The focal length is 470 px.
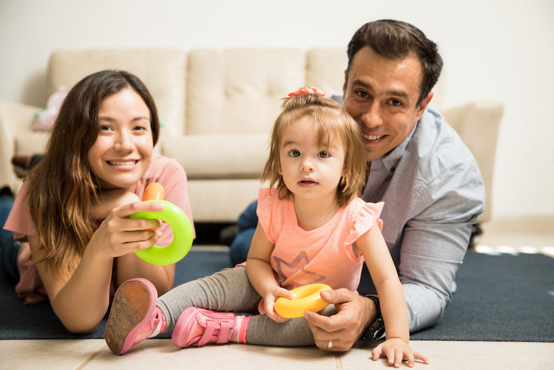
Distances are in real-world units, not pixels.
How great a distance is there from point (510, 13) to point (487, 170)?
148 centimetres

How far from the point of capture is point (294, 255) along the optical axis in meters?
1.08

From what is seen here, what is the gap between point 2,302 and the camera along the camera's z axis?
1405mm

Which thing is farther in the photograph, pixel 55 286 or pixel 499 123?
pixel 499 123

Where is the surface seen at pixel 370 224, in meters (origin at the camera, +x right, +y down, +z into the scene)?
(0.20, 0.08, 1.00)

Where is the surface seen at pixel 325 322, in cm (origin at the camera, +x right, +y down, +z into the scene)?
(9, 26, 91)

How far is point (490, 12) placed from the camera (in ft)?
10.3

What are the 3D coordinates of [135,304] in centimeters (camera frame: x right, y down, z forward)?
(-28, 24, 93)

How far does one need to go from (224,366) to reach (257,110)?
231cm

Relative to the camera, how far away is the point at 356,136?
1067 millimetres

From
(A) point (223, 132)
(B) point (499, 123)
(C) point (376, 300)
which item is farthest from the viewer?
(A) point (223, 132)

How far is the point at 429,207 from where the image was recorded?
121 cm

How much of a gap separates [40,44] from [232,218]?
7.16 ft

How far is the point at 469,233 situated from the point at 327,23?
7.97 ft

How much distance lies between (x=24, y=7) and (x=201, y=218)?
2.27 metres

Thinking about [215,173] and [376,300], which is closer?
[376,300]

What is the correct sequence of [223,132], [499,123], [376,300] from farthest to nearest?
[223,132] > [499,123] > [376,300]

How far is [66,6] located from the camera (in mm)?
3387

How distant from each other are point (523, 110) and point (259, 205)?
8.88 feet

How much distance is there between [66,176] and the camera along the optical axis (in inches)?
45.1

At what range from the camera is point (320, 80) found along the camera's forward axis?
3090 mm

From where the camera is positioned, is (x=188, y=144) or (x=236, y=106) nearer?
(x=188, y=144)

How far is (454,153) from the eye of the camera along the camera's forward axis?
4.11ft
